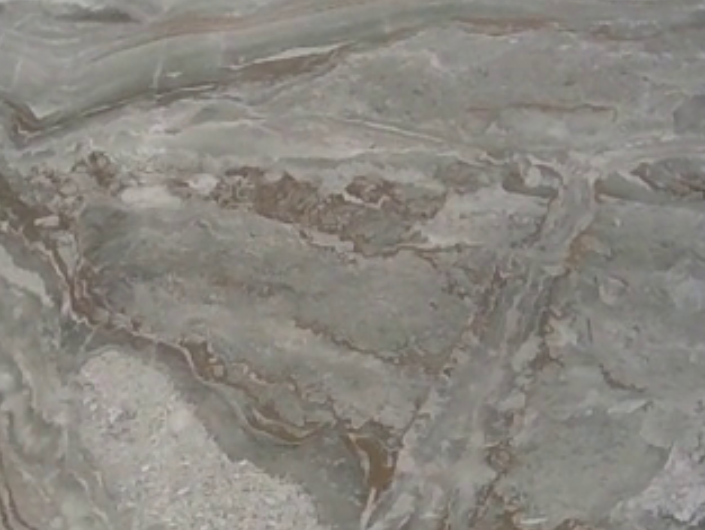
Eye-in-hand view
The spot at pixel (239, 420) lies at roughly 38.7 centimeters from the camera.
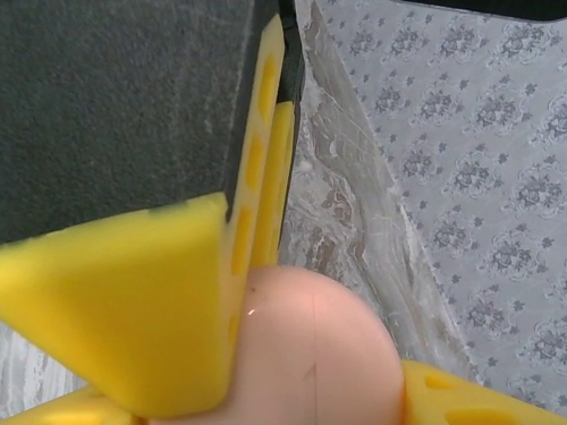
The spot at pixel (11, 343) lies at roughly 30.3 centimeters from the camera.
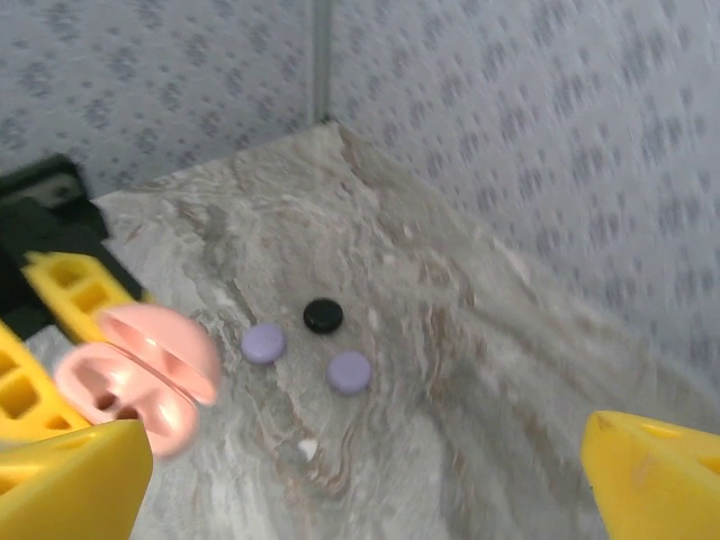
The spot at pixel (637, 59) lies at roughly 45.7 centimeters from the camera.
